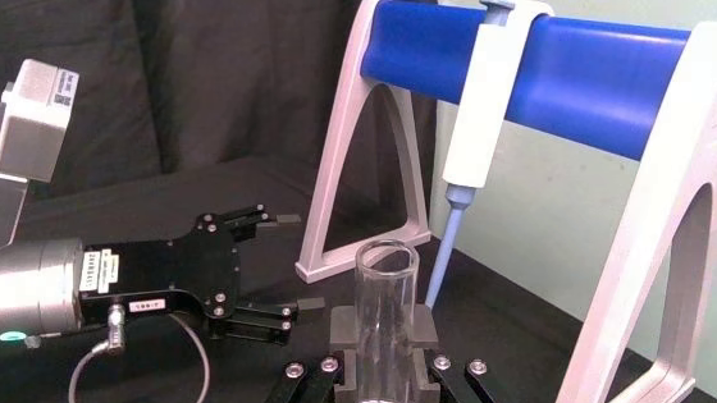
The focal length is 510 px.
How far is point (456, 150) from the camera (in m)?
0.322
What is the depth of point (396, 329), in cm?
14.3
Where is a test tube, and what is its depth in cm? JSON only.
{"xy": [387, 262], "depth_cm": 14.6}
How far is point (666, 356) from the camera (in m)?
0.365
